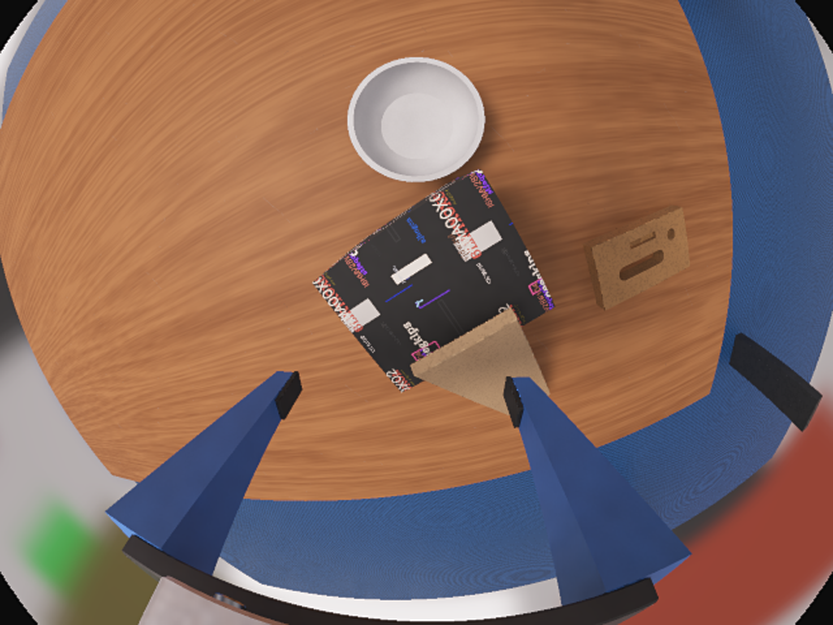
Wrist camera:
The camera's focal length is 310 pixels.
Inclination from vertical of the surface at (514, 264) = 90°
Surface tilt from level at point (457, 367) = 37°
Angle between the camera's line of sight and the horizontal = 67°
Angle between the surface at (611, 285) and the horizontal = 0°
